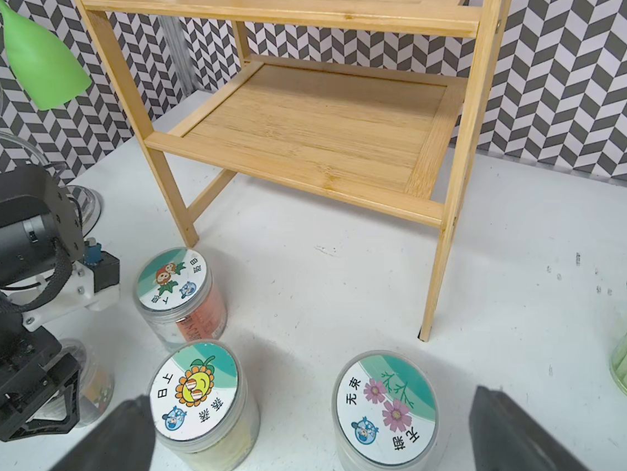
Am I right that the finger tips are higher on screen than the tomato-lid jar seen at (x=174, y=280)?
No
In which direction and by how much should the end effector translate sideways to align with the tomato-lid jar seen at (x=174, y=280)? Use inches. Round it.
5 inches to the left
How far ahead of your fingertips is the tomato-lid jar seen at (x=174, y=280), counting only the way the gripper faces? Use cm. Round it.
Around 25 centimeters
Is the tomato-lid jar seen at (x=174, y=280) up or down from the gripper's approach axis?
Down
